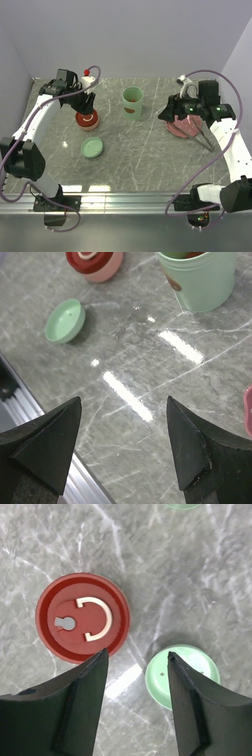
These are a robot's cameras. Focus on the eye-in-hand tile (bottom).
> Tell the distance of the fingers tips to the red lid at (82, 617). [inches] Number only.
5.2
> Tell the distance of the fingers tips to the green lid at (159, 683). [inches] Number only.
8.3
